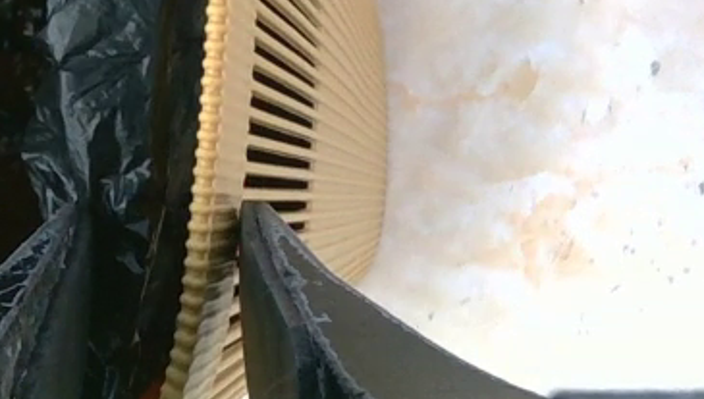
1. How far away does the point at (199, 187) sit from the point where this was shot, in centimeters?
The depth is 13.2 centimeters.
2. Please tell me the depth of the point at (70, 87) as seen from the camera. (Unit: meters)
Somewhere near 0.134 meters.
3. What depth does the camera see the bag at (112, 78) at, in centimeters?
13.4 centimeters, roughly.
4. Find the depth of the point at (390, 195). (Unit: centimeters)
Roughly 43.0 centimeters from the viewpoint.
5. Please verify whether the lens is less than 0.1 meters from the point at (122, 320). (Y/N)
N
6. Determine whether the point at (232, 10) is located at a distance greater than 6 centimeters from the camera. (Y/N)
Y
